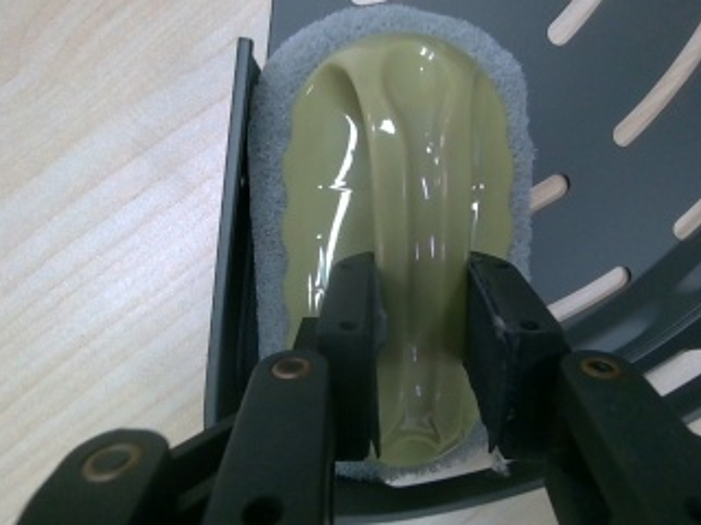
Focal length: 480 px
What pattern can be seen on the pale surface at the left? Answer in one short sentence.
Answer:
It has a streaky wood grain pattern.
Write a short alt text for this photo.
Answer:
A black gripper holds the green handle of a grey scrubbing sponge in a dark slotted basket.
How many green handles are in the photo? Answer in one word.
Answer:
One
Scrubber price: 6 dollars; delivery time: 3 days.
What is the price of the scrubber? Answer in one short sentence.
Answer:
The scrubber costs 6 dollars.
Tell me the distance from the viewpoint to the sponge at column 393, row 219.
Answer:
About 95 mm.
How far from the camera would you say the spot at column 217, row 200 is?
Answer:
Roughly 157 mm from the viewpoint.
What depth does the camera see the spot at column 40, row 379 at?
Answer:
That's 162 mm.
